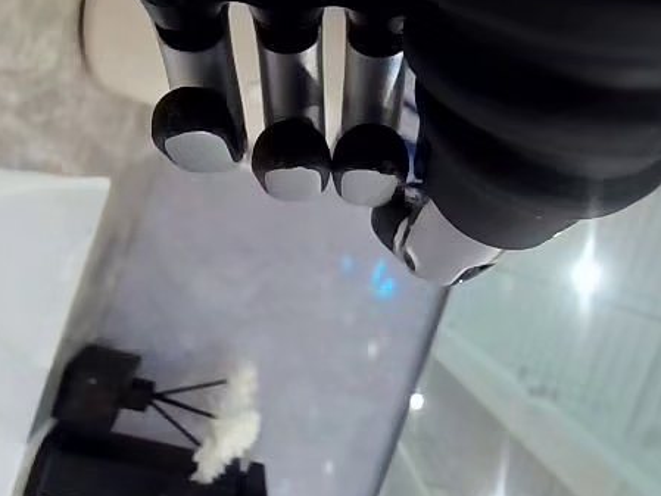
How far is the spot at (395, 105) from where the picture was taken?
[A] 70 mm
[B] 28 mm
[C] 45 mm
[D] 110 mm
D

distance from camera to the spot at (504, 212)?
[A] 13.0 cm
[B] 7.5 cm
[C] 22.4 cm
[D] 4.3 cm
B

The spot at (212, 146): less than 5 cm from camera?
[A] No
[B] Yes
A

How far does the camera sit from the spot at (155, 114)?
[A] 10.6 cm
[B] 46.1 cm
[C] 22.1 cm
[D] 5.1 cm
A

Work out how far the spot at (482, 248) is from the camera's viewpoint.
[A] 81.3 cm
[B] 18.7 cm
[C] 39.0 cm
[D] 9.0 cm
D

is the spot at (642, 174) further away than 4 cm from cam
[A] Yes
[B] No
A

